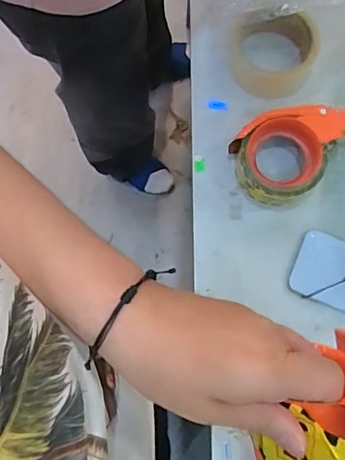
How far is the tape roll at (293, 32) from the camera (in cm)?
57.3
